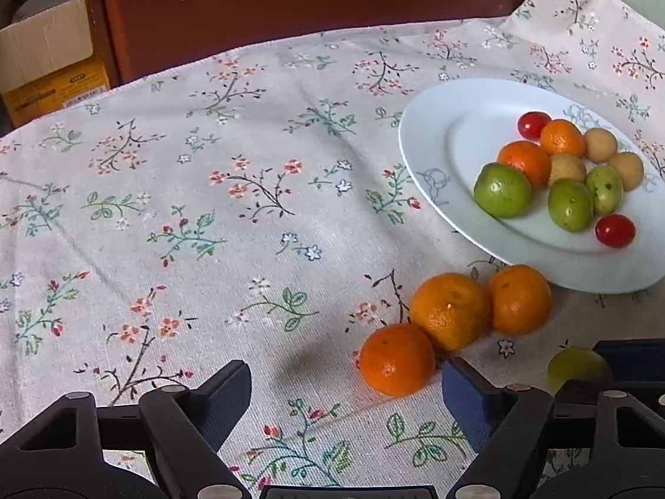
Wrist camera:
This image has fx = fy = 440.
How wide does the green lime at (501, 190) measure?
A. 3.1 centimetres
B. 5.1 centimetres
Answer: A
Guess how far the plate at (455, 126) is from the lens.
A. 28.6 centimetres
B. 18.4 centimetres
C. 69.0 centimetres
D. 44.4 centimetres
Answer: A
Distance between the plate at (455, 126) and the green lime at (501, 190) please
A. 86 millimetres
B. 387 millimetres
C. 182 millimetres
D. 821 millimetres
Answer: A
